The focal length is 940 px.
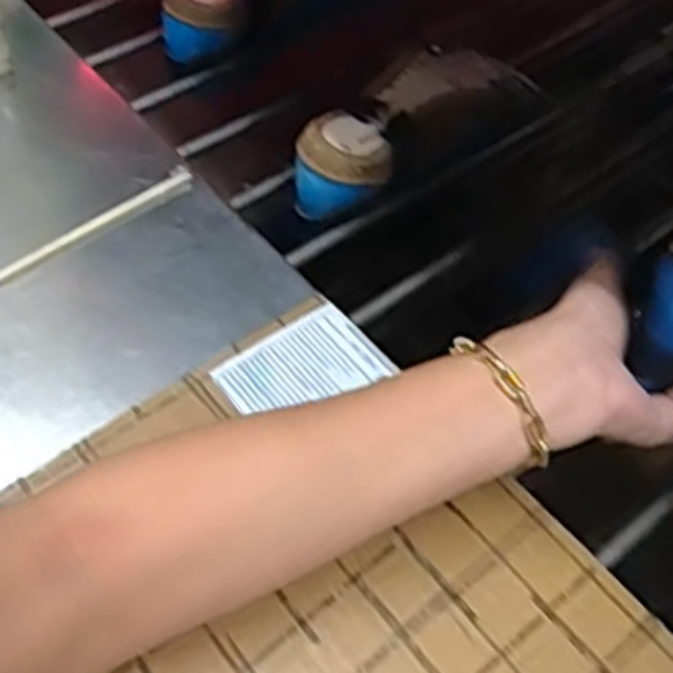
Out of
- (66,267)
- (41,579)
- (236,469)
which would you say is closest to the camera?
(41,579)

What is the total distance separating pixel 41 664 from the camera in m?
0.336

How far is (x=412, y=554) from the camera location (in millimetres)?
455

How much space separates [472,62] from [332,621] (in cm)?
43.5

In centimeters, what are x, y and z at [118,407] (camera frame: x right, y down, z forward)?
(-11.6, 3.7, 50.0)

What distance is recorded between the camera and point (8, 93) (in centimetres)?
64.4

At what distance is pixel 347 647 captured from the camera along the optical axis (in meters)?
0.428

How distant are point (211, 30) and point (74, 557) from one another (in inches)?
19.29

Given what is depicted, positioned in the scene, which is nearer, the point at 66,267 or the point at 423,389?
the point at 423,389

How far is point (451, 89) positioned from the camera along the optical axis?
2.208 ft

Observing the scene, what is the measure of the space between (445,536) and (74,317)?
0.233 m

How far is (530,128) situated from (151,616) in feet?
1.662

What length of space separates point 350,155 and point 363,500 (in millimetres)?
275

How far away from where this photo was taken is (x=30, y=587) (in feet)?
1.053

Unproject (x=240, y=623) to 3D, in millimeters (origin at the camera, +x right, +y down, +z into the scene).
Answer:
(-42, 122, 425)

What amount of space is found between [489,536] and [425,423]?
0.298 ft

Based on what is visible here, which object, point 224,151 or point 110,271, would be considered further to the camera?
point 224,151

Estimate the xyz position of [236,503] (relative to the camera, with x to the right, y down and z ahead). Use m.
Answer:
(-0.040, 0.064, 0.376)

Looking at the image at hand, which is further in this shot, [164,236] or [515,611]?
[164,236]

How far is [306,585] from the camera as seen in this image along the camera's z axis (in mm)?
437

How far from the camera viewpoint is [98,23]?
780 millimetres

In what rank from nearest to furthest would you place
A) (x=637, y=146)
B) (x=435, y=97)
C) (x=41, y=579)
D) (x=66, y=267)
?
(x=41, y=579), (x=66, y=267), (x=435, y=97), (x=637, y=146)

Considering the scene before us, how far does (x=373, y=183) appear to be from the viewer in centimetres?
62.2
